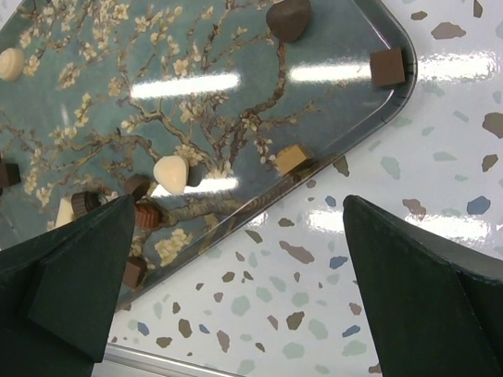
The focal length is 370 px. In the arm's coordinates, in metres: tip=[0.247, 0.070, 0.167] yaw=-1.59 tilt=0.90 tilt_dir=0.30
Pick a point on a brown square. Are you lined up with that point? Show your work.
Brown square: pixel (387, 71)
Going straight down, the gripper lands at: (306, 177)
Gap right in the image ≈ 0.057 m
Gap up in the image ≈ 0.074 m
Image right, in the arm's axes = (cos(yaw), sin(yaw)) = (cos(-1.59), sin(-1.59)) = (-0.019, -1.000)
Image up, in the arm's axes = (-sin(yaw), cos(yaw)) = (1.000, -0.019)
Move = gap right * image right + gap up * image up = 0.057 * (-0.019, -1.000) + 0.074 * (1.000, -0.019) = (0.073, -0.058) m
Target = tip + move = (0.247, 0.070) + (0.073, -0.058) = (0.320, 0.012) m
Distance to move = sqrt(0.073^2 + (-0.058)^2) = 0.093 m
Lined up (within 0.02 m)? 0.093 >= 0.02, so no
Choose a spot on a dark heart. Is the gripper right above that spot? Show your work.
Dark heart: pixel (288, 16)
Going straight down, the gripper lands at: (306, 177)
Gap right in the image ≈ -0.009 m
Gap up in the image ≈ 0.116 m
Image right, in the arm's axes = (cos(yaw), sin(yaw)) = (cos(-1.59), sin(-1.59)) = (-0.019, -1.000)
Image up, in the arm's axes = (-sin(yaw), cos(yaw)) = (1.000, -0.019)
Move = gap right * image right + gap up * image up = -0.009 * (-0.019, -1.000) + 0.116 * (1.000, -0.019) = (0.116, 0.007) m
Target = tip + move = (0.247, 0.070) + (0.116, 0.007) = (0.363, 0.077) m
Distance to move = sqrt(0.116^2 + 0.007^2) = 0.116 m
Lined up (within 0.02 m)? 0.116 >= 0.02, so no
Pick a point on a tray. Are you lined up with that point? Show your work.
Tray: pixel (155, 61)
Going straight down, the gripper lands at: (306, 177)
Gap right in the image ≈ -0.138 m
Gap up in the image ≈ 0.099 m
Image right, in the arm's axes = (cos(yaw), sin(yaw)) = (cos(-1.59), sin(-1.59)) = (-0.019, -1.000)
Image up, in the arm's axes = (-sin(yaw), cos(yaw)) = (1.000, -0.019)
Move = gap right * image right + gap up * image up = -0.138 * (-0.019, -1.000) + 0.099 * (1.000, -0.019) = (0.102, 0.136) m
Target = tip + move = (0.247, 0.070) + (0.102, 0.136) = (0.349, 0.206) m
Distance to move = sqrt(0.102^2 + 0.136^2) = 0.170 m
Lined up (within 0.02 m)? 0.170 >= 0.02, so no
